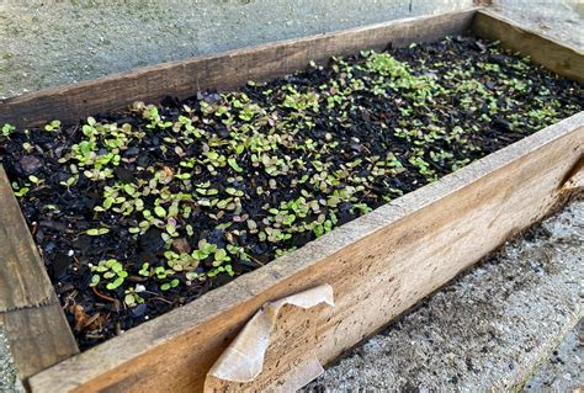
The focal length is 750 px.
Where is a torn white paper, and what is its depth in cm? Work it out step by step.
Pixel: (259, 336)
Edges: (216, 377), (329, 285)
Size in pixels = sqrt((329 - 216)^2 + (377 - 285)^2) = 146 px
Physical size: about 7.0 cm
Depth = focal length * physical size / size in pixels = 750 * 7.0 / 146 = 36.0 cm
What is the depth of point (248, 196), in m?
0.461
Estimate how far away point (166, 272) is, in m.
0.397
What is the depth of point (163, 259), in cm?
40.7
